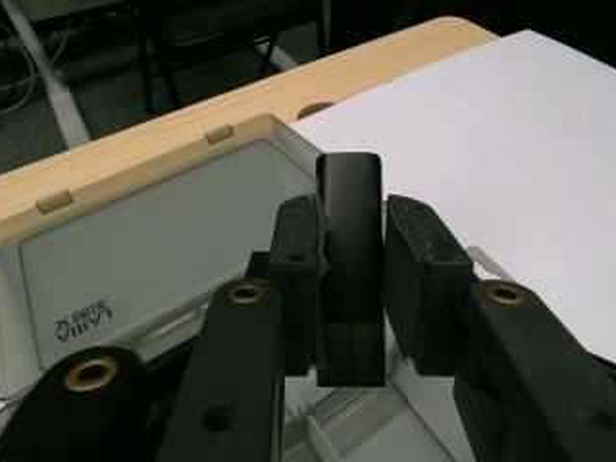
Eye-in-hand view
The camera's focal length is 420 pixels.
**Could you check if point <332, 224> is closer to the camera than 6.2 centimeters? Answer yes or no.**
no

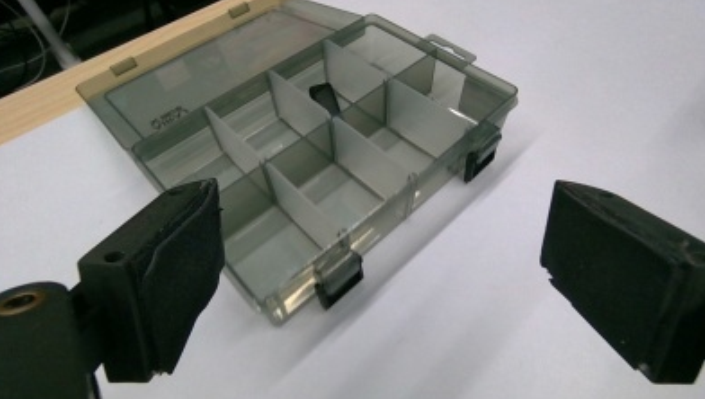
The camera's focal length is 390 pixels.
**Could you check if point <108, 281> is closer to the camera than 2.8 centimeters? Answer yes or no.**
no

